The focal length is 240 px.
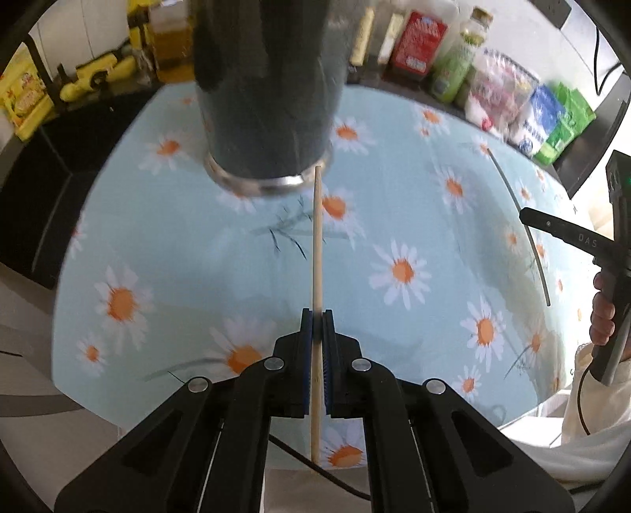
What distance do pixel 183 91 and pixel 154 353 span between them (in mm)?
312

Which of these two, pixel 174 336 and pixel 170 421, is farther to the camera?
pixel 174 336

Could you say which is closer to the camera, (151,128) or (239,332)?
(239,332)

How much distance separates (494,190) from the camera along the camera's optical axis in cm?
25.3

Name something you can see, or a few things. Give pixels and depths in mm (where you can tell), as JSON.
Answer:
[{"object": "daisy tablecloth", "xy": [414, 190], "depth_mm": 220}, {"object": "black cable", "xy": [316, 469]}, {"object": "dark cylindrical holder", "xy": [268, 99], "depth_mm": 113}]

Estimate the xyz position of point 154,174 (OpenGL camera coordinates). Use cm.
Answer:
(-15.1, 7.8, -18.3)

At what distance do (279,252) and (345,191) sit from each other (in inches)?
3.19

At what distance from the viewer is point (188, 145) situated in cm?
20.0

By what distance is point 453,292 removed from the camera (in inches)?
7.30

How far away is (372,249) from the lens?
18.7 centimetres

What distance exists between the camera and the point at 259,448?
4.6cm

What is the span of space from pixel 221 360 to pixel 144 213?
0.450ft

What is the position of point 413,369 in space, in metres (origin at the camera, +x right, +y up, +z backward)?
(0.074, -0.084, -0.157)

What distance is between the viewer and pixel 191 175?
7.40 inches

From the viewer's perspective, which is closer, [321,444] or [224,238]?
[321,444]

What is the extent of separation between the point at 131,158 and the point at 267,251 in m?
0.188

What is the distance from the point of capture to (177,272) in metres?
0.157

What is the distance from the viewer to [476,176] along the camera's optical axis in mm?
254
